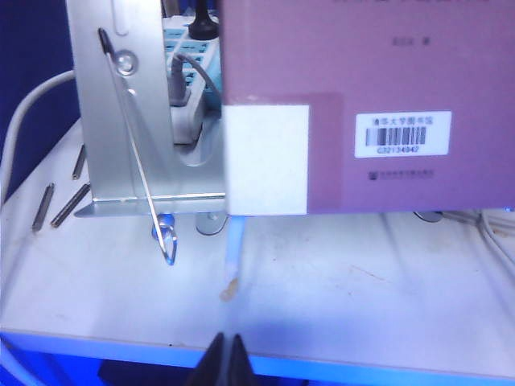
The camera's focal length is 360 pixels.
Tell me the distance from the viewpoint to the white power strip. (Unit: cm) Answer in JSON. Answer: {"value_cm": 32.2}
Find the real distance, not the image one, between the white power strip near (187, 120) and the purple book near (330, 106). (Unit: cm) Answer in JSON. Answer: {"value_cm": 20.1}
